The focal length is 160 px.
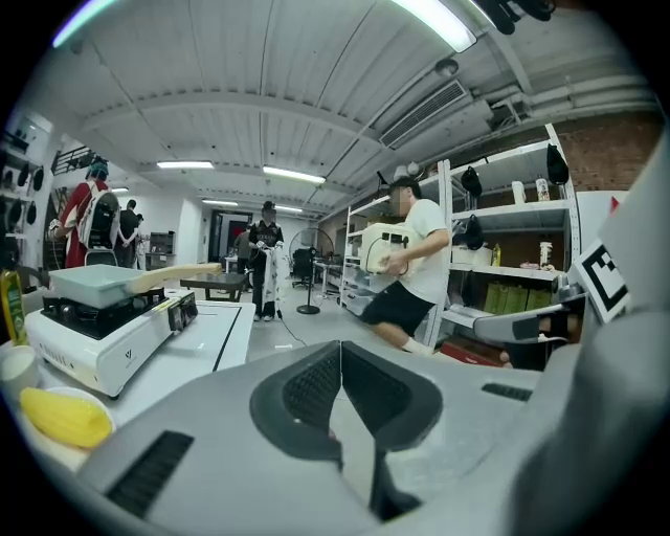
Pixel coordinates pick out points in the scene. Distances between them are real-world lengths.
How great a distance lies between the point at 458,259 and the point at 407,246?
0.699m

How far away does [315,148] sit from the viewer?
2.414 m

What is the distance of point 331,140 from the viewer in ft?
7.225

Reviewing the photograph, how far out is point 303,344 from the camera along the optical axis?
1.593 metres

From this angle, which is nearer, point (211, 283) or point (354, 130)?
point (211, 283)

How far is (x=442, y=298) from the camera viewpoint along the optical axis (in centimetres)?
119.1

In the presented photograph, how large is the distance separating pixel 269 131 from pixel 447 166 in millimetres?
2548

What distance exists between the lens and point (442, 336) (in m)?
1.506

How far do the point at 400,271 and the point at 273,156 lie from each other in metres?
3.280

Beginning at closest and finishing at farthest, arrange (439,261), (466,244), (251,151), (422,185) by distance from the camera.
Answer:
(439,261) < (466,244) < (422,185) < (251,151)

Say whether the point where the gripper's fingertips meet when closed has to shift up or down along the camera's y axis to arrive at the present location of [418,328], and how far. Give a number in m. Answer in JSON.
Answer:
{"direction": "down", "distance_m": 0.555}

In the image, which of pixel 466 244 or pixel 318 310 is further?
pixel 318 310

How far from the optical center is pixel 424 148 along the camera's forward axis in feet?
5.566

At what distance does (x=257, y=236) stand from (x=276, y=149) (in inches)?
71.31

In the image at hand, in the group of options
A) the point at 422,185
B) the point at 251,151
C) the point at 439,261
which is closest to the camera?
the point at 439,261

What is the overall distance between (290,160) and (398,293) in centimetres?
327.7

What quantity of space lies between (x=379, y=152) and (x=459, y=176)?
1.703 metres

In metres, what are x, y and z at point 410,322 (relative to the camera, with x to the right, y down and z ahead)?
(0.475, 0.374, 0.937)

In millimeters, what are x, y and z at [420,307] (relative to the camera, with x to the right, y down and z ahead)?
(507, 258, 888)

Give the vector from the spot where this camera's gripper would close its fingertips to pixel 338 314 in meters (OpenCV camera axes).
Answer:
(0.014, 0.776, 2.475)

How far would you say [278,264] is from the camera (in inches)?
72.25

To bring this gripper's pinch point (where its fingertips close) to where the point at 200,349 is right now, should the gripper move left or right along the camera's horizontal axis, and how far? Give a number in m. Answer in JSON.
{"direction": "left", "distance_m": 0.276}

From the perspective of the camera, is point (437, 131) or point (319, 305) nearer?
point (437, 131)

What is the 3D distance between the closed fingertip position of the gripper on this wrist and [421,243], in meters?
0.784

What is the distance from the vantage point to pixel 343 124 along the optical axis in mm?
1668

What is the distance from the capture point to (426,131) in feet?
4.594

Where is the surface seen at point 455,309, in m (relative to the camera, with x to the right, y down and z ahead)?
(1.056, 0.394, 1.193)
